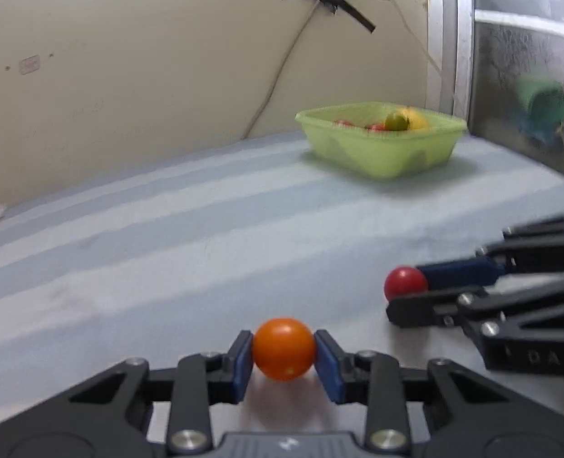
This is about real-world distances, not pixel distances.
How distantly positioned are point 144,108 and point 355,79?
381 millimetres

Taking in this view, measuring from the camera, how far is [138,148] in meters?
0.495

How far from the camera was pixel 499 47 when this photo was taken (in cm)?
49.5

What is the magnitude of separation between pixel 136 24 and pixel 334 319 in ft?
1.602

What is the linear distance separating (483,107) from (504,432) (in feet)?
2.408

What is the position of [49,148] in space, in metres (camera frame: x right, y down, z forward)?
(-0.359, -0.134, 0.426)

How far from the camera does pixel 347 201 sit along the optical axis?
0.303 metres

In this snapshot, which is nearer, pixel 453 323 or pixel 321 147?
pixel 453 323

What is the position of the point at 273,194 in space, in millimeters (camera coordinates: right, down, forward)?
(-8, -33, 328)

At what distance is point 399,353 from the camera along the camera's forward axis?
16.0 cm

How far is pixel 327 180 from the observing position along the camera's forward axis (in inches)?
13.68

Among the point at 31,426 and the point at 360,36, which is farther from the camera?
the point at 360,36

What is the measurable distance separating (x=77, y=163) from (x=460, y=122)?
0.550 m

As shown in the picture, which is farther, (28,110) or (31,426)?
(28,110)

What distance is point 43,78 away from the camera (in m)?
0.376

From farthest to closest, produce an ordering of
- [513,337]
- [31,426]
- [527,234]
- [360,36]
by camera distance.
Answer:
[360,36] > [527,234] > [513,337] > [31,426]

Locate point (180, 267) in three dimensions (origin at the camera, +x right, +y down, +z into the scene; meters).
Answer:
(-0.074, 0.027, 0.237)

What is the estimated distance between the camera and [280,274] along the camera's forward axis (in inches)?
8.73

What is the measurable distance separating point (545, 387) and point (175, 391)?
0.178 metres

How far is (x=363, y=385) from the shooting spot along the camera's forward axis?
9.5cm

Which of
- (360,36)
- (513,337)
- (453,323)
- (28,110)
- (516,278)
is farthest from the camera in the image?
(360,36)

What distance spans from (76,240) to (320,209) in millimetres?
235

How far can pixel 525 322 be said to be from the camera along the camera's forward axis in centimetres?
10.0
